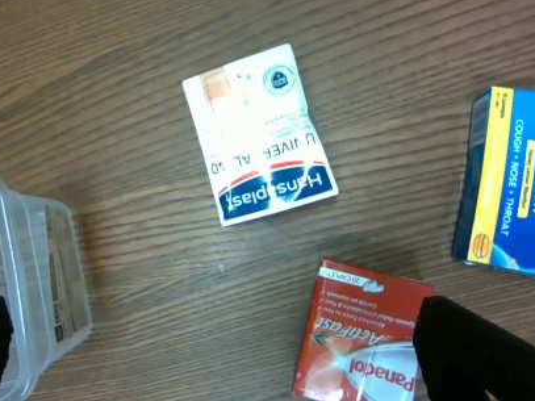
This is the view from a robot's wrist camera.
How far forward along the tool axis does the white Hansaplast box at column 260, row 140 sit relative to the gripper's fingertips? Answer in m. 0.194 metres
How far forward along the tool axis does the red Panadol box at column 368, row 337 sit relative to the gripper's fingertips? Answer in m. 0.122 metres
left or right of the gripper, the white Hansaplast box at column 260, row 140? Right
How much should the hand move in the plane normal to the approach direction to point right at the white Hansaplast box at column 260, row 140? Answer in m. 0.035 metres to the right, 0.033 metres down
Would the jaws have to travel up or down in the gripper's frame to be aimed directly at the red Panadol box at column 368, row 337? Down
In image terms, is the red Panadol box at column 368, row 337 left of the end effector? No
